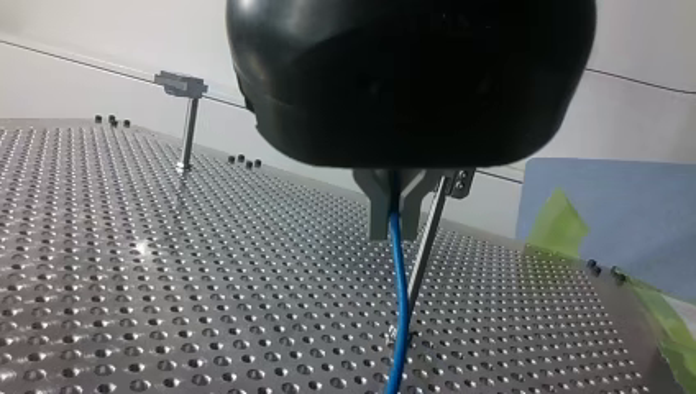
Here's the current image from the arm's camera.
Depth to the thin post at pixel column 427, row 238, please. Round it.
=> 13 inches.
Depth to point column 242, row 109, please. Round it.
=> 50 inches.
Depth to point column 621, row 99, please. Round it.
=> 46 inches.
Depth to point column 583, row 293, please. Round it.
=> 21 inches.
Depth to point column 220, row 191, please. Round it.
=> 23 inches.
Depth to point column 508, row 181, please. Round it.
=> 44 inches.
